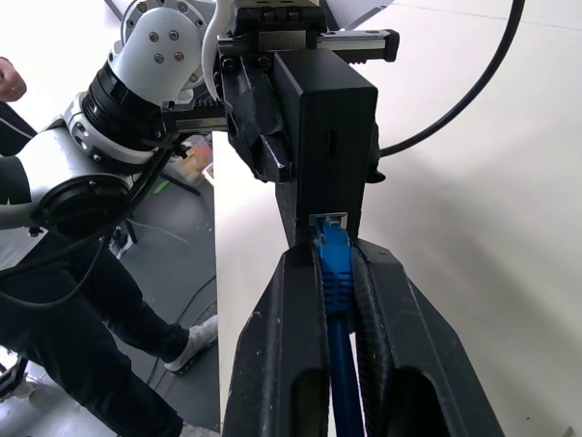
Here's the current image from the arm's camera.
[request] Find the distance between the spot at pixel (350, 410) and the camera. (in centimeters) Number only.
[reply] 7.0
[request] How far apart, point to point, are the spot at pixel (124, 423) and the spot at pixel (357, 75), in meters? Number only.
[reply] 1.041
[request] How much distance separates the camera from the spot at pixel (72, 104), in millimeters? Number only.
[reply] 257
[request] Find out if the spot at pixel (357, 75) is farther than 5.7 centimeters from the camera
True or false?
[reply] true
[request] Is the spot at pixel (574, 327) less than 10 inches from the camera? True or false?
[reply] true
